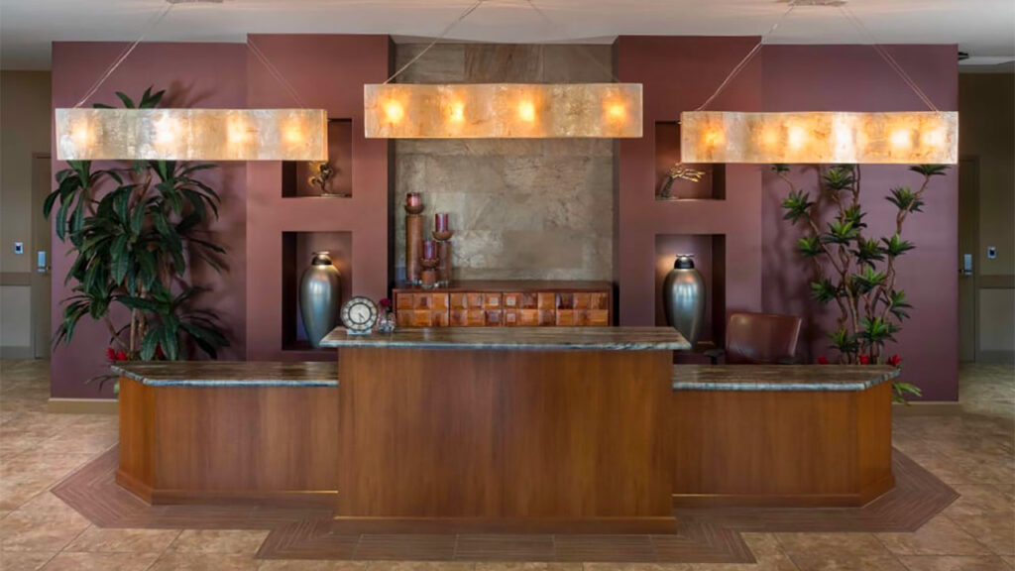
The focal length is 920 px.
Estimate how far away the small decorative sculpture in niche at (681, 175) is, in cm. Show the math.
Opposite edges: (658, 197), (704, 171)
Actual size ≈ 40.5 cm
Size in the image = √((704 − 658)² + (197 − 171)²) = 53 px
Depth = focal length × actual size ÷ size in the image = 920 × 40.5 ÷ 53 = 703.0 cm
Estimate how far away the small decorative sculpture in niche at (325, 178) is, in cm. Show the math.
Opposite edges: (310, 164), (348, 194)
Actual size ≈ 38.3 cm
Size in the image = √((348 − 310)² + (194 − 164)²) = 48 px
Depth = focal length × actual size ÷ size in the image = 920 × 38.3 ÷ 48 = 734.1 cm
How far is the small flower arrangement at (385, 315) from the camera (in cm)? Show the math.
Opposite edges: (386, 297), (386, 333)
Actual size ≈ 17.3 cm
Size in the image = 333 − 297 = 36 px
Depth = focal length × actual size ÷ size in the image = 920 × 17.3 ÷ 36 = 442.1 cm
